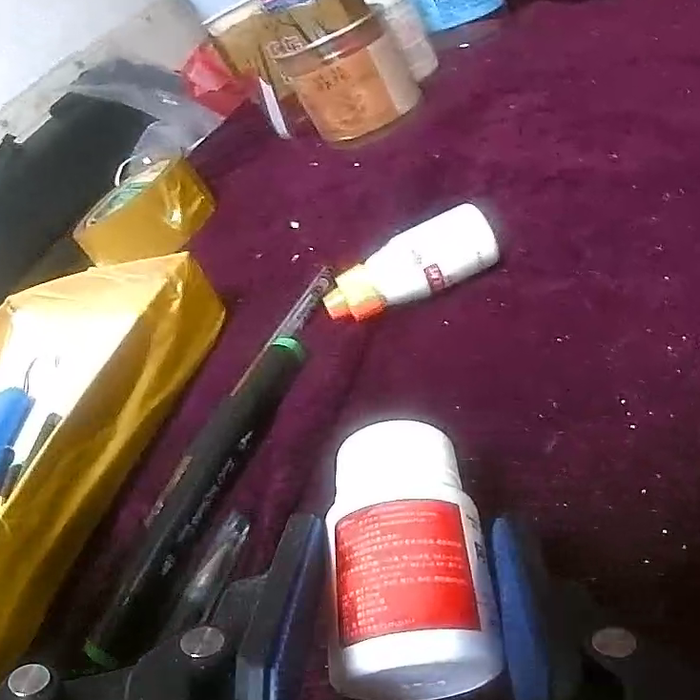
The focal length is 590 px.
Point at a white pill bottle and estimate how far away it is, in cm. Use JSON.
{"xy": [414, 606], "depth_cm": 9.8}
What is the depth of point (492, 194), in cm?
27.4
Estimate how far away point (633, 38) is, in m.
0.347
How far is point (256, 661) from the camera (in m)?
0.073
